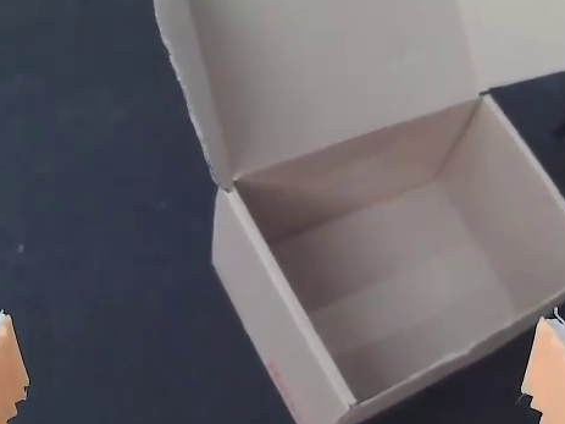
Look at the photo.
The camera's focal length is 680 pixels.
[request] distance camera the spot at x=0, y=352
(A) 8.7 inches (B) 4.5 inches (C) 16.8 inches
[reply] B
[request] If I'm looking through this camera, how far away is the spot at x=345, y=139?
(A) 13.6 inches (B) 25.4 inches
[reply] A
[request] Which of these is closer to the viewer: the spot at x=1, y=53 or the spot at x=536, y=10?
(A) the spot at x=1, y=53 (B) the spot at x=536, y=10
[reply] B
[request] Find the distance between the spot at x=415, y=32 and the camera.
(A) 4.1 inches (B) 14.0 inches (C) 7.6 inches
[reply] B
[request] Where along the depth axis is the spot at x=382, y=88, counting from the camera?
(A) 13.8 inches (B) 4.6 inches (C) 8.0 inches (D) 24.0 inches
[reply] A
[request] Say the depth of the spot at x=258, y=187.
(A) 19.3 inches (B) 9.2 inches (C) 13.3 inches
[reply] C
